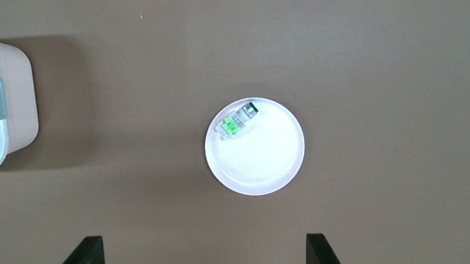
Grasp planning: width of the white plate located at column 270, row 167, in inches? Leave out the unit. 7.3
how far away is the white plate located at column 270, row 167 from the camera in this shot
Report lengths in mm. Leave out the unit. 652
